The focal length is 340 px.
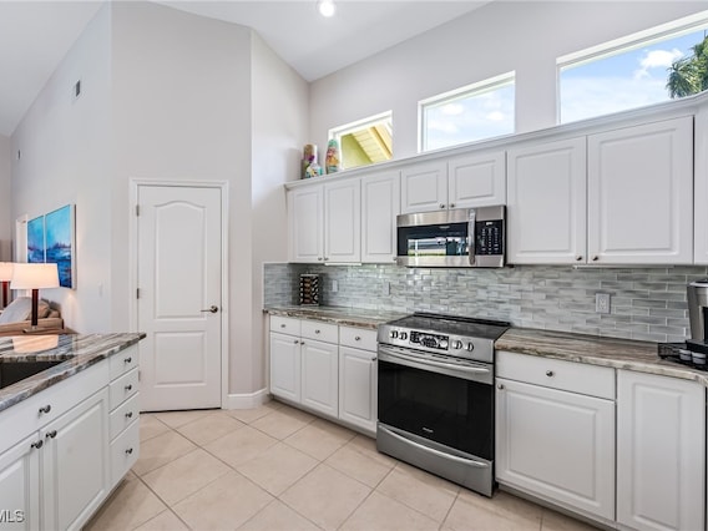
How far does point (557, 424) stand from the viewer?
1892mm

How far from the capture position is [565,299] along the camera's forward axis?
2427 millimetres

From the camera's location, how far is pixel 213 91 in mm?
3144

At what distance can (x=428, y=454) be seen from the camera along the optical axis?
2263 millimetres

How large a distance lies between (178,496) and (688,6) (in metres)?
4.27

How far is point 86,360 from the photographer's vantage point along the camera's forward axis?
1.56m

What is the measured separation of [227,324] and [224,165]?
5.03ft

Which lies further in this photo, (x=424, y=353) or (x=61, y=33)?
(x=61, y=33)

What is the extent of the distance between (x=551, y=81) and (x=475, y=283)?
5.24 feet

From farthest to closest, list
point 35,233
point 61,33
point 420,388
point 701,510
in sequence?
point 35,233, point 61,33, point 420,388, point 701,510

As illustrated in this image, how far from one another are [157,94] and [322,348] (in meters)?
2.77

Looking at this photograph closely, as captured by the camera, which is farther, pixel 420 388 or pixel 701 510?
pixel 420 388

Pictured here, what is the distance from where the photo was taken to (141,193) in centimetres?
297

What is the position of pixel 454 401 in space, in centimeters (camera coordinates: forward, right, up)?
(218, 63, -87)

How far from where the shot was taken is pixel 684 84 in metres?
2.16

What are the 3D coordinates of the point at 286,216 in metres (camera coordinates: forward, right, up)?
(3.60, -0.74, 0.53)

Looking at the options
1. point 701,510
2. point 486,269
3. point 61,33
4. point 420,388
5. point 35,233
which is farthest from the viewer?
point 35,233

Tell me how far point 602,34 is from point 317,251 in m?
2.72

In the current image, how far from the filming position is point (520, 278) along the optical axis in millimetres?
2597

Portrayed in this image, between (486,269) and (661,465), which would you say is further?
(486,269)

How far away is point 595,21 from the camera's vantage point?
2.43 m

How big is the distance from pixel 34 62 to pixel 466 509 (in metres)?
6.25

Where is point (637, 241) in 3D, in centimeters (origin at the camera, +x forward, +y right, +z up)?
(198, 159, 14)
